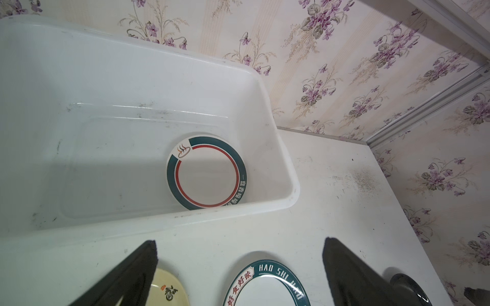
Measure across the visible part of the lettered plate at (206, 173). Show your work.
Physical span ≈ 17.1 cm
Edge pixels: (167, 175), (244, 167)
Span in pixels = sqrt((244 - 167)^2 + (175 - 167)^2) = 77 px
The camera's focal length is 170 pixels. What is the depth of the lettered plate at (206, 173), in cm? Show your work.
Distance = focal length * physical span / span in pixels = 170 * 17.1 / 77 = 37.8 cm
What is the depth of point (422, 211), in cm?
61.7
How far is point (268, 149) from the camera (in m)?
0.347
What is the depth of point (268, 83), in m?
0.481
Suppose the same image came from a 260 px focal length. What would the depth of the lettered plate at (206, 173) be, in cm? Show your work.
Distance = focal length * physical span / span in pixels = 260 * 17.1 / 77 = 57.7 cm
